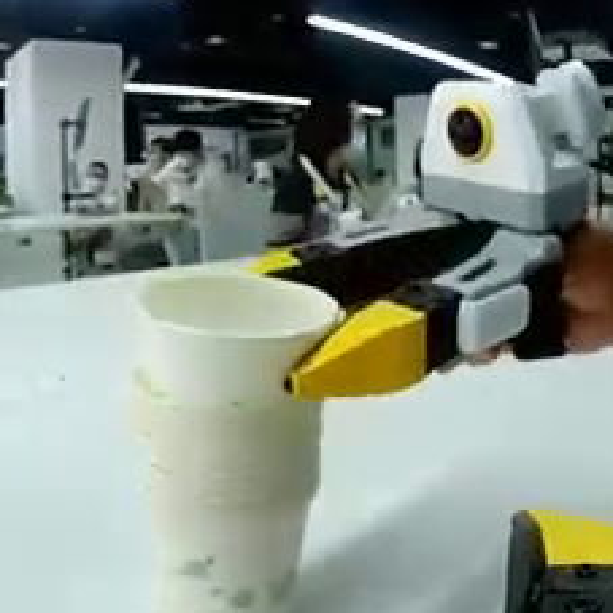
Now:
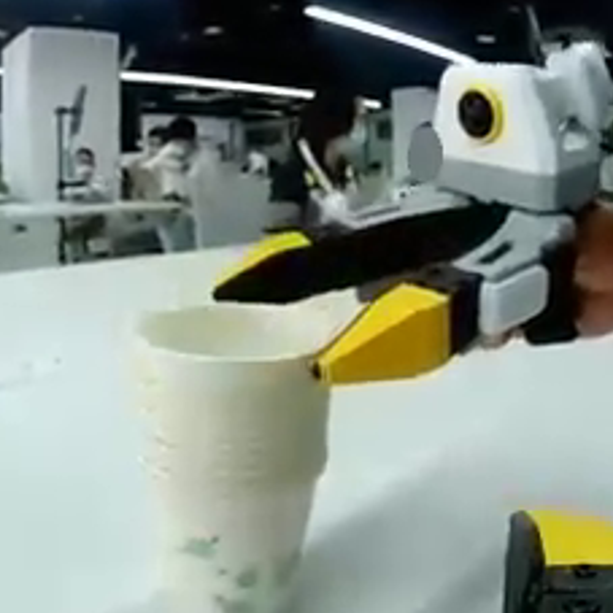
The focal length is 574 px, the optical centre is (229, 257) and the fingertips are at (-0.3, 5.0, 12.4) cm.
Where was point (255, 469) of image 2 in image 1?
[248, 493]
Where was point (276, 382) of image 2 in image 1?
[268, 398]
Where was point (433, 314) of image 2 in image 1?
[407, 331]
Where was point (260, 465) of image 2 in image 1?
[253, 489]
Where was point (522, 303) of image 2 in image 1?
[503, 321]
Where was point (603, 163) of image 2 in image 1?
[593, 180]
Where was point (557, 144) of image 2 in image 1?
[546, 162]
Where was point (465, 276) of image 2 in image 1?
[444, 294]
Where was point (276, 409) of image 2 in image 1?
[268, 426]
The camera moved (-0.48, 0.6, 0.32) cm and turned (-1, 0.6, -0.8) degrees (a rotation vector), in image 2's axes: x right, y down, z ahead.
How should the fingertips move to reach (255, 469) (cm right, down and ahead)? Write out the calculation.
In image 1: (248, 493)
Lens distortion: significant, but it mostly cancels in the depth
With the camera's turn undone = (248, 493) rotated by (1, -0.6, 0.8) degrees = (239, 482)
Disparity in x = 239 - 255 = -16 px
Pixels from centre = 239 - 229 = 10 px
Depth = (focal length * move right - pixels from centre * move ahead) / disparity = (574 * (-0.48) - 10 * 0.32) / (-16) = (-275.52 - 3.2) / (-16) = -278.72 / (-16) = 17.4 cm
Right of the camera ≈ 0.8 cm
Down from the camera ≈ 6.8 cm
Offset = (right, down, depth) - fingertips = (0.8, 6.8, 17.4) - (-0.3, 5.0, 12.4) = (1.1, 1.8, 5.0) cm
Would closing now pinch that exact spot? no
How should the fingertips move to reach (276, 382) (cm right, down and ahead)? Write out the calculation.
In image 1: (268, 398)
Lens distortion: small
With the camera's turn undone = (268, 398) rotated by (1, -0.6, 0.8) degrees = (260, 388)
Disparity in x = 260 - 276 = -16 px
Pixels from centre = 260 - 229 = 31 px
Depth = (focal length * move right - pixels from centre * move ahead) / disparity = (574 * (-0.48) - 31 * 0.32) / (-16) = (-275.52 - 9.92) / (-16) = -285.44 / (-16) = 17.8 cm
Right of the camera = (x - centre x) * depth / focal length = (276 - 229) * 17.8 / 574 = 1.5 cm
Down from the camera = (y - centre y) * depth / focal length = (382 - 257) * 17.8 / 574 = 3.9 cm
Offset = (right, down, depth) - fingertips = (1.5, 3.9, 17.8) - (-0.3, 5.0, 12.4) = (1.8, -1.1, 5.4) cm
Would closing now pinch that exact spot? no
